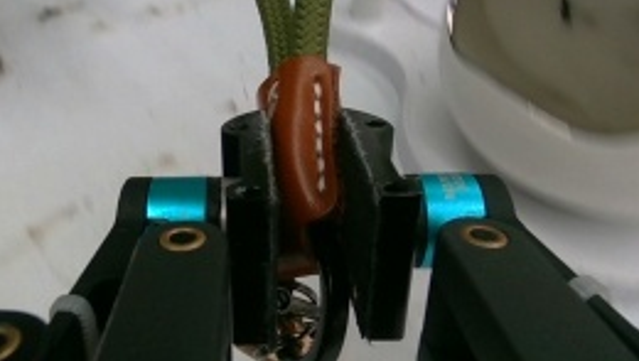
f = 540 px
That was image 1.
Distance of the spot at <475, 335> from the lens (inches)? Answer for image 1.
Around 2.7 in.

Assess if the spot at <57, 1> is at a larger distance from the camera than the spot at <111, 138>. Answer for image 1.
Yes

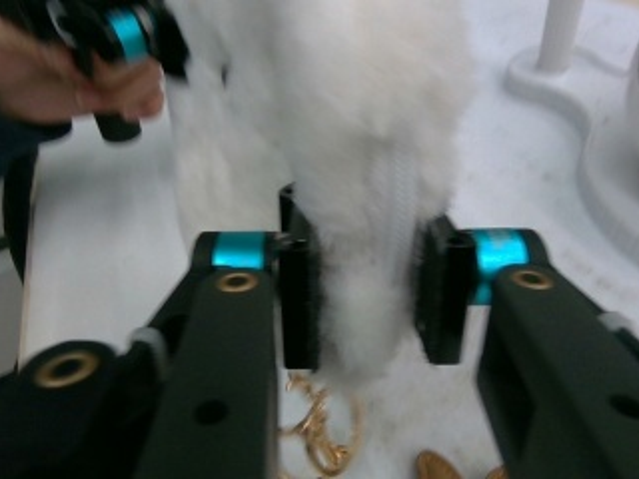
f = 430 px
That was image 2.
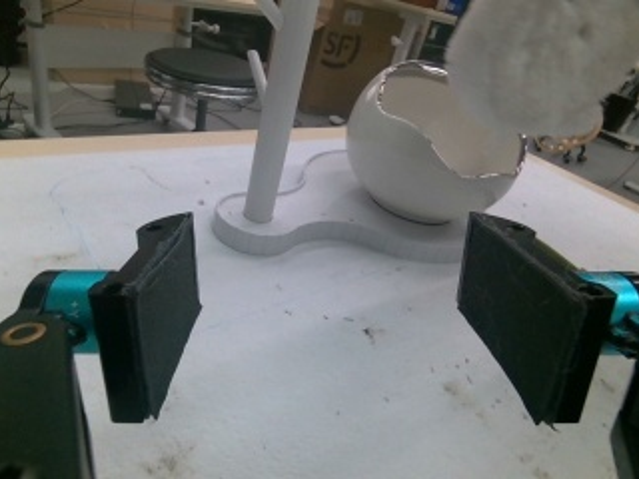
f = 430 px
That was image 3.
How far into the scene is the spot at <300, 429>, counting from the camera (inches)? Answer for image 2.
Somewhere near 6.6 in.

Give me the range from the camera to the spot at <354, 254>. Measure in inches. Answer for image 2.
3.9 in or so.

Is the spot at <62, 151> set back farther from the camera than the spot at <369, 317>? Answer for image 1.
Yes

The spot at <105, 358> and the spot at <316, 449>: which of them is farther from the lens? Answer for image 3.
The spot at <316, 449> is deeper.

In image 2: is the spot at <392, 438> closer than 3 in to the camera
No

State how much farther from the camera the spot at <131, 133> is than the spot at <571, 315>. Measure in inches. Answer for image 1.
Around 8.0 in deeper.

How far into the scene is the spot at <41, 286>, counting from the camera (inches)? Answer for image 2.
That's 10.3 in.

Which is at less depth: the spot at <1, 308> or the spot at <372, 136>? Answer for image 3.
Looks like the spot at <1, 308>.

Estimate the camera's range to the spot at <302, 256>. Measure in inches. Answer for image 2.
The camera is 3.4 in from the spot at <302, 256>.

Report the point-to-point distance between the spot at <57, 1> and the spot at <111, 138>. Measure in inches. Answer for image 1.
roughly 6.5 in

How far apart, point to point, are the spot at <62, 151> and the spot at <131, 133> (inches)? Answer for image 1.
Close to 1.4 in.

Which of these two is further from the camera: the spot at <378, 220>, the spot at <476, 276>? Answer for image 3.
The spot at <378, 220> is the more distant one.

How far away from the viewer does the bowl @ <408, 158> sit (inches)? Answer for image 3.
It's about 11.7 in away.

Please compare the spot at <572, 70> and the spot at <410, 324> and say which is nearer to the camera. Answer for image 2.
The spot at <410, 324>, it seems.

